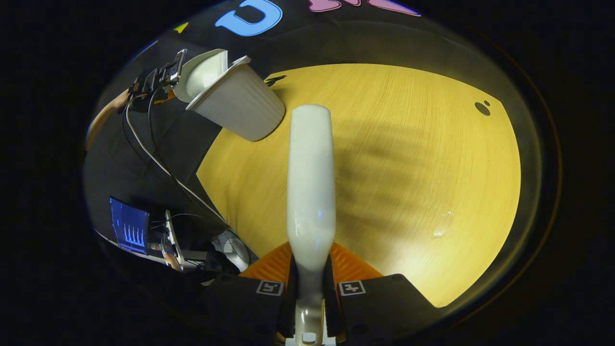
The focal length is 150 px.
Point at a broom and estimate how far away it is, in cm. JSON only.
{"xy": [310, 182], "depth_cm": 9.5}
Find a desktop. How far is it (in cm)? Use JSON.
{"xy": [432, 158], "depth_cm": 19.3}
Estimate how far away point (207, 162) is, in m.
0.612
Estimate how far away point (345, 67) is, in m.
0.374
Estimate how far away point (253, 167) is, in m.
0.403
